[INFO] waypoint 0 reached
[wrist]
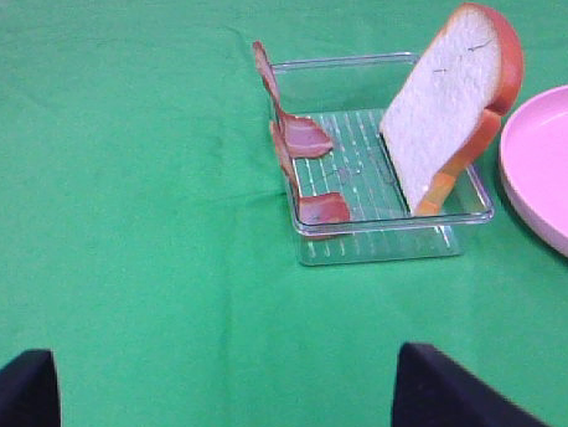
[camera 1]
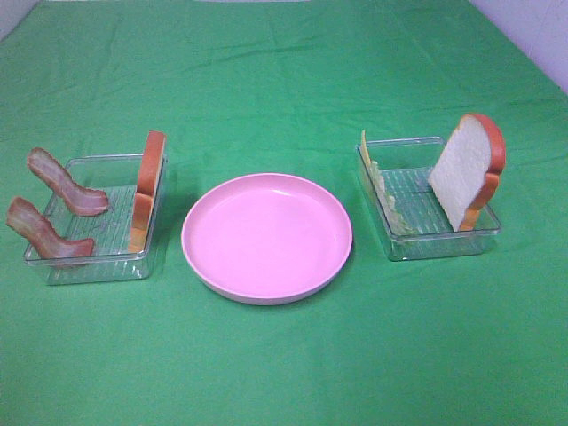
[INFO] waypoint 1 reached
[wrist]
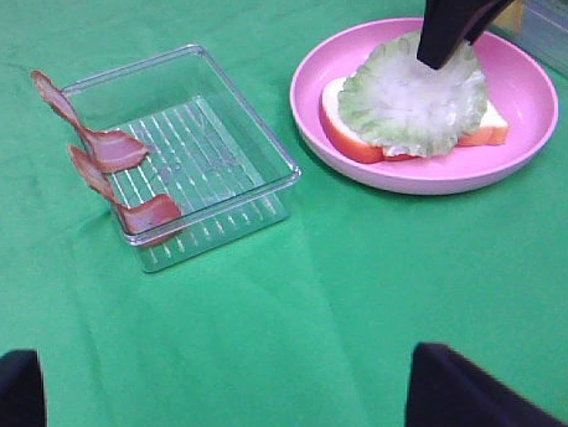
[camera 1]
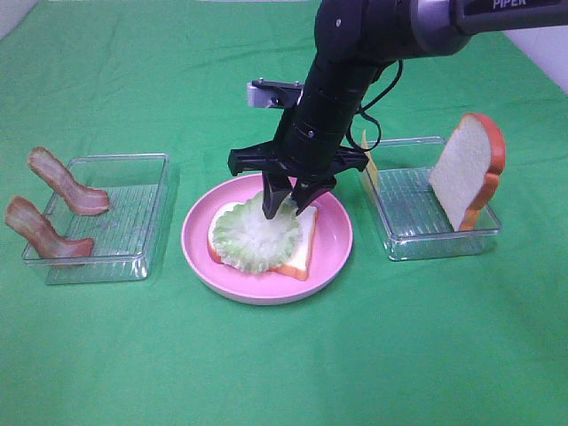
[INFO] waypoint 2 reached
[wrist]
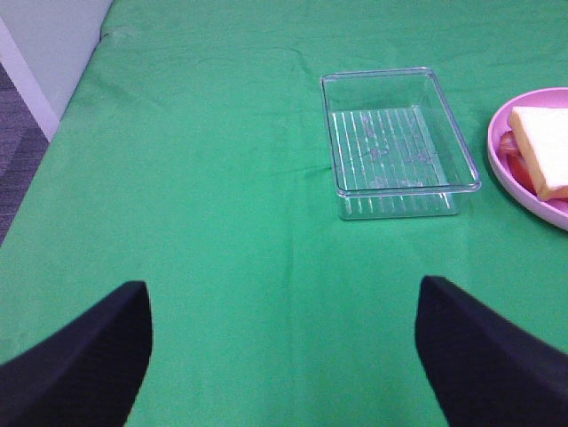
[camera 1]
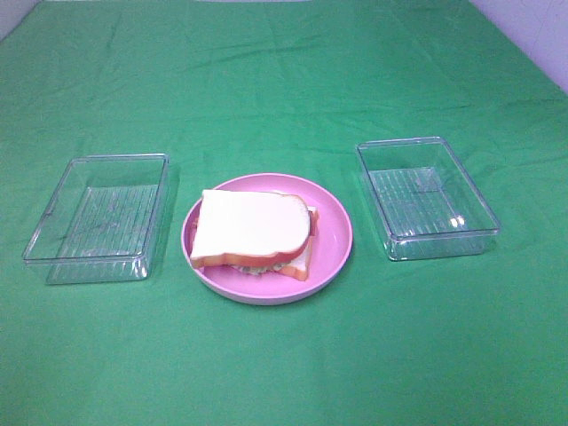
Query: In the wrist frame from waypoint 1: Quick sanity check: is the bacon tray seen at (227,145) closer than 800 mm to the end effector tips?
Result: Yes.
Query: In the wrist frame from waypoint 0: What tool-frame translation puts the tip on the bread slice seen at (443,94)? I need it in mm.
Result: Right: 163 mm; up: 5 mm; forward: 343 mm.
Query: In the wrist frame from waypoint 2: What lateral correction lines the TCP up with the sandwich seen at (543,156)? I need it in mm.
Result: Right: 251 mm.
